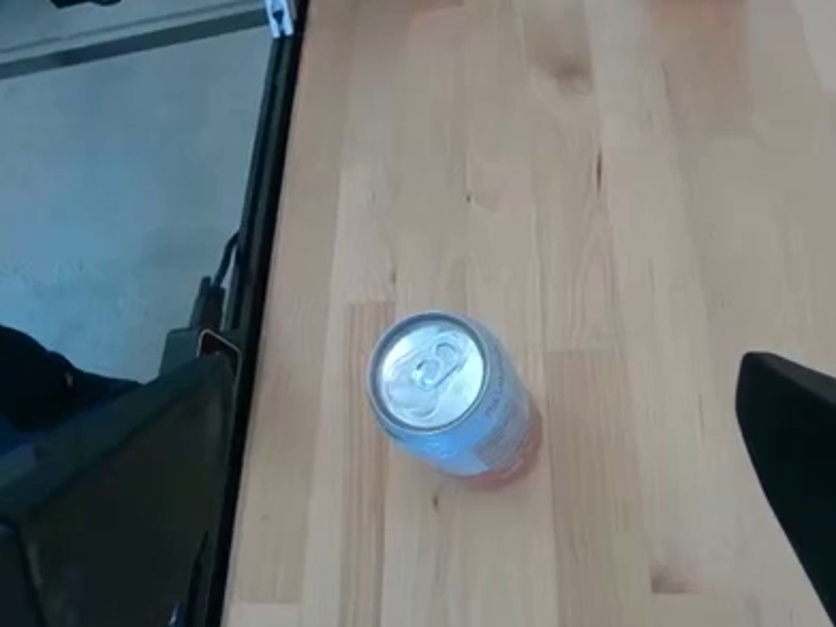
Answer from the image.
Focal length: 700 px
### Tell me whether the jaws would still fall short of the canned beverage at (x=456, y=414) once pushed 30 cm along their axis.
No.

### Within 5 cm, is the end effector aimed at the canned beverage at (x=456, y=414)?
No.

